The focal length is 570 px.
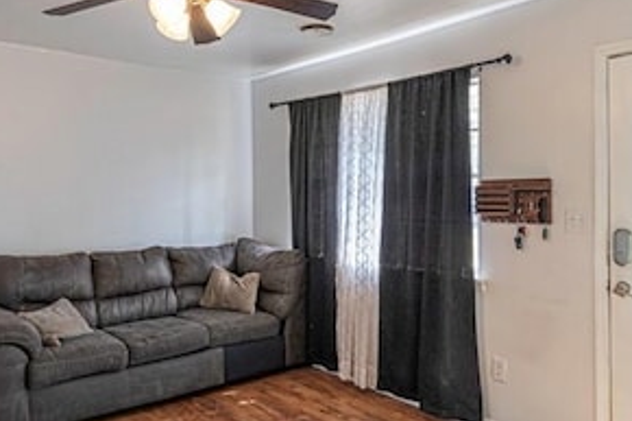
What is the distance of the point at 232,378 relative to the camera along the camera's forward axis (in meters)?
4.19

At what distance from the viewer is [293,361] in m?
4.59

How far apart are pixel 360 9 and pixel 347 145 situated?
1201 mm

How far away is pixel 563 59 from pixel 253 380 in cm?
306

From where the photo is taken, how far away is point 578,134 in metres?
3.00

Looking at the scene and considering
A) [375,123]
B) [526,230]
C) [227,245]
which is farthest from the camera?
[227,245]

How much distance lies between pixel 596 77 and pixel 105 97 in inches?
140

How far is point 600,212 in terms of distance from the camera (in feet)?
9.55

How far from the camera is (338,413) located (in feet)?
12.3

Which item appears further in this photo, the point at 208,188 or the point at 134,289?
the point at 208,188

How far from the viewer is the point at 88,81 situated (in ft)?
14.6

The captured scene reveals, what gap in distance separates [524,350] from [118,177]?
130 inches

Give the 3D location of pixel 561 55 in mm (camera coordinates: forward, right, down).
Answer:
(3060, 1313, -838)

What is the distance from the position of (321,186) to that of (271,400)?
1.67 metres

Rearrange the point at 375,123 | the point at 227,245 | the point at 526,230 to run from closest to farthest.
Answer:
the point at 526,230 < the point at 375,123 < the point at 227,245

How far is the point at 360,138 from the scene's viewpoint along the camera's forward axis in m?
4.23

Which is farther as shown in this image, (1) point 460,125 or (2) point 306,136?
(2) point 306,136

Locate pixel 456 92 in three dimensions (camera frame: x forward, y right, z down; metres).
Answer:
(3.54, 0.87, -0.74)

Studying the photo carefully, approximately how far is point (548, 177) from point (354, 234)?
1565 millimetres

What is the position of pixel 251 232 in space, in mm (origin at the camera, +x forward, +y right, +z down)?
(5542, -633, 201)

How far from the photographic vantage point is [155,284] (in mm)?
4423

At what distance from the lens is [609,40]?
112 inches

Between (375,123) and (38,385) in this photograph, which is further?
(375,123)
